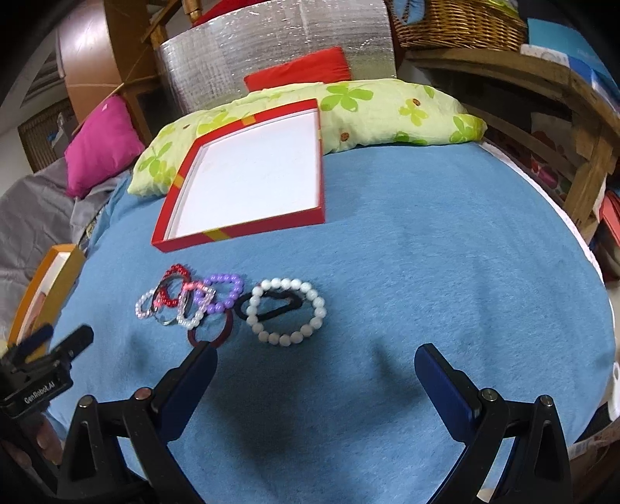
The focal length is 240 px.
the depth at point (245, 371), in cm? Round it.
19 cm
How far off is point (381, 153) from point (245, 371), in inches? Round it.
16 in
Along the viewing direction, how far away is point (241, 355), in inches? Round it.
8 in
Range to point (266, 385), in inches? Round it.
7 in
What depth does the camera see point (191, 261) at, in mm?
310 mm
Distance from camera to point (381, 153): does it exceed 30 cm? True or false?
true
